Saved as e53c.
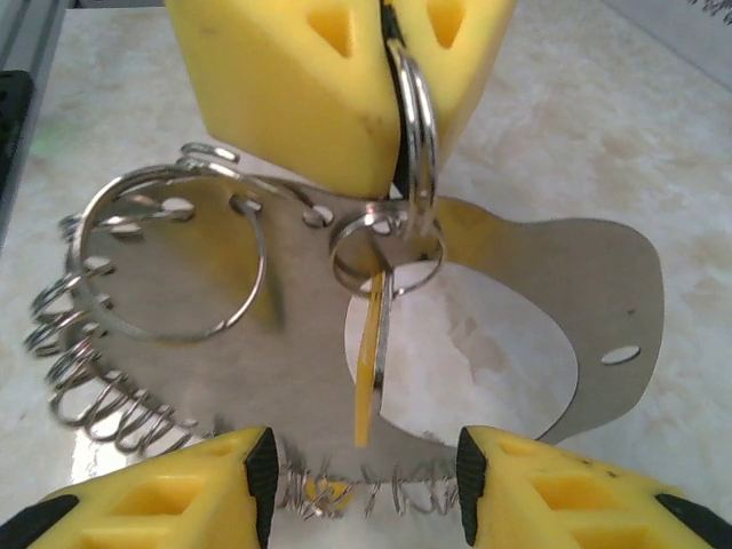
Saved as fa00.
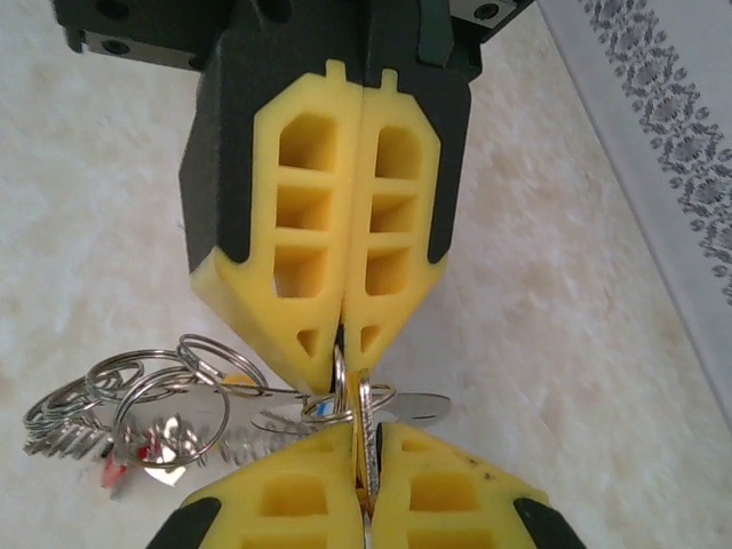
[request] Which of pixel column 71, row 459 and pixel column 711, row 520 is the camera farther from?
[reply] Pixel column 711, row 520
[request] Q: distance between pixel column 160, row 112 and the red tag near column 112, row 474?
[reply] 23.8 centimeters
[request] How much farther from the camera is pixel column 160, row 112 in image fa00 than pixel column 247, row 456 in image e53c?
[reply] 24.3 centimeters
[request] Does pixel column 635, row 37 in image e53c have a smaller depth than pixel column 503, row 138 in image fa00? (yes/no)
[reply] No
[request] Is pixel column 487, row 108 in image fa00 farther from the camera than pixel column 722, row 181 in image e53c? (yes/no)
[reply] Yes
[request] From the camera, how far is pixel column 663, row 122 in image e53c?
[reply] 45.0 centimeters
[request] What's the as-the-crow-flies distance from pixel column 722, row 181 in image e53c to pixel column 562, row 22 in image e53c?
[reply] 32.4 centimeters
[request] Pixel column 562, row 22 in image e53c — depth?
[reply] 59.0 centimeters
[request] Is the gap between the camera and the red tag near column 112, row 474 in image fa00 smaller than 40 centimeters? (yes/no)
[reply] Yes
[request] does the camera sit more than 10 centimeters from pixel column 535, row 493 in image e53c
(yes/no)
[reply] No
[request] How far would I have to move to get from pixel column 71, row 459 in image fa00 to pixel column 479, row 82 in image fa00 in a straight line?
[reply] 51.8 centimeters
